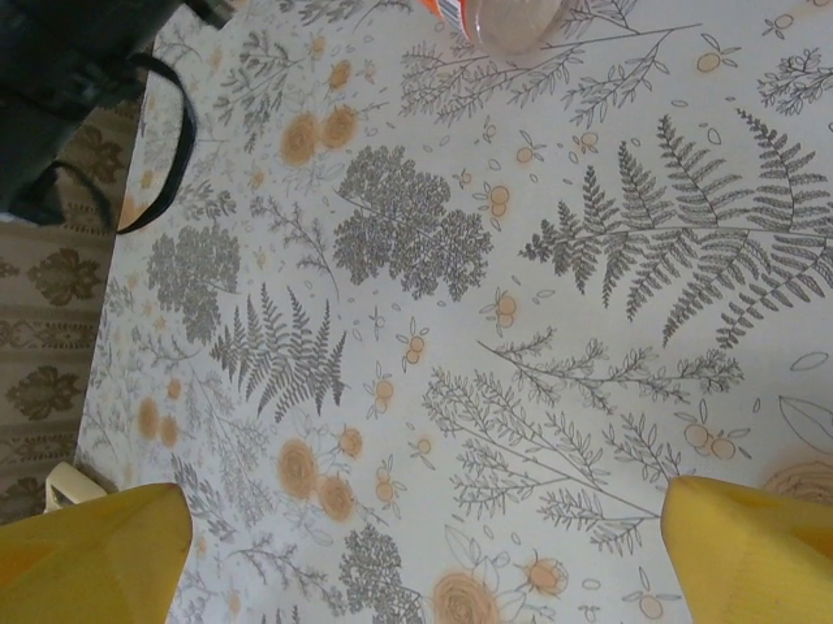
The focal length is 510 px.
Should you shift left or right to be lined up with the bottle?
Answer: With the gripper as reference, the bottle sits to the right.
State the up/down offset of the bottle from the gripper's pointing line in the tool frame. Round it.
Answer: In the tool frame, the bottle's up/down displacement from the approach line is 9 cm up.
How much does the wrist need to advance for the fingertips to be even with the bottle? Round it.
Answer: In the gripper's forward direction, the gap from the tips to the bottle measures 20 cm.
